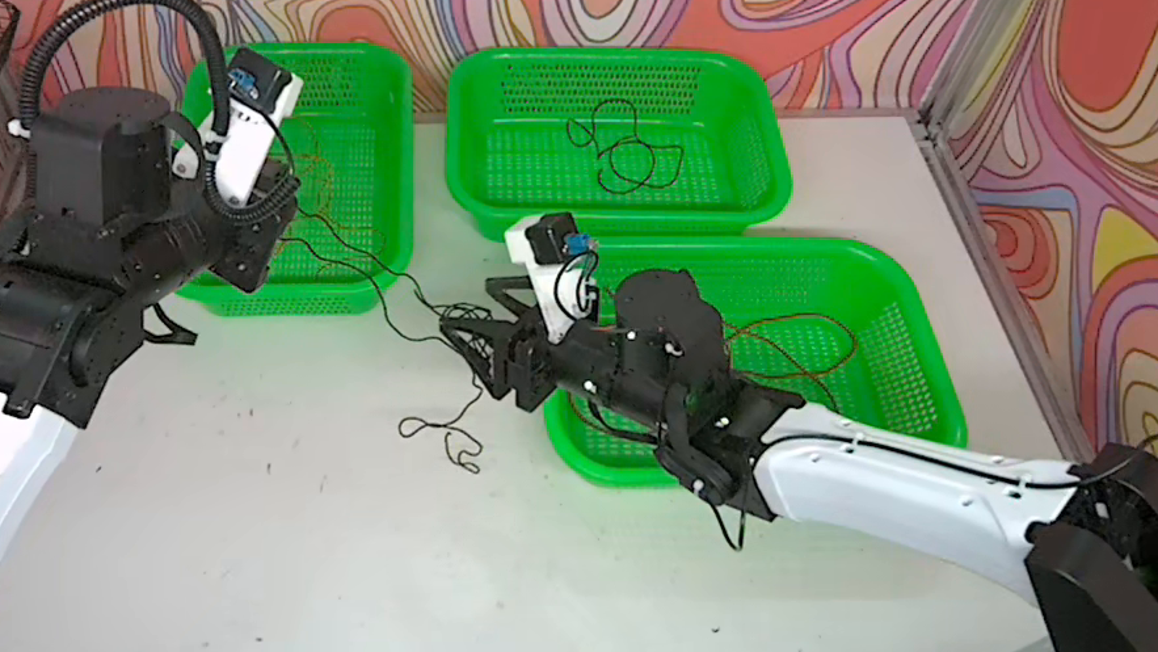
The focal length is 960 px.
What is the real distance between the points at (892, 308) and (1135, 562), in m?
0.475
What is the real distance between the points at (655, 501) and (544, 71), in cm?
53.4
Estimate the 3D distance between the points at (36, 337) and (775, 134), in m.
0.881
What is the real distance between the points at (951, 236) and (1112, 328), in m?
0.204
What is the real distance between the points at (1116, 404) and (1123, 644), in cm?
64.8
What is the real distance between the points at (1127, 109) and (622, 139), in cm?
52.0
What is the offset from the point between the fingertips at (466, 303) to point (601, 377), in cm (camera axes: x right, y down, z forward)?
9.8, 4.5, -9.7
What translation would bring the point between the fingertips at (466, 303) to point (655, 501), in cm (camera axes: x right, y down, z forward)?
18.2, 19.8, 10.4
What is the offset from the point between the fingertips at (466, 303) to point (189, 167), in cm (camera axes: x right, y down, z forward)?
-18.1, -10.6, -20.0
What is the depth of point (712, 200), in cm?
116.0
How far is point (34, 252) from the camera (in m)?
0.498
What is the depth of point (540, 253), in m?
0.709
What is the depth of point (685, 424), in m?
0.650
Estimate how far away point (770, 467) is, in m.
0.603
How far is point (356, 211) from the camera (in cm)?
113.4
